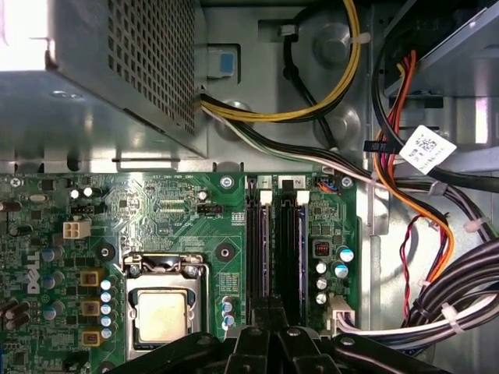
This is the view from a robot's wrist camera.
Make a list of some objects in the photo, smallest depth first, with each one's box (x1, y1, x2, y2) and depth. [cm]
1. black cable bundle: [370, 238, 499, 355], 12.4 cm
2. yellow cable: [202, 0, 360, 122], 14.9 cm
3. green motherboard: [0, 172, 359, 374], 18.6 cm

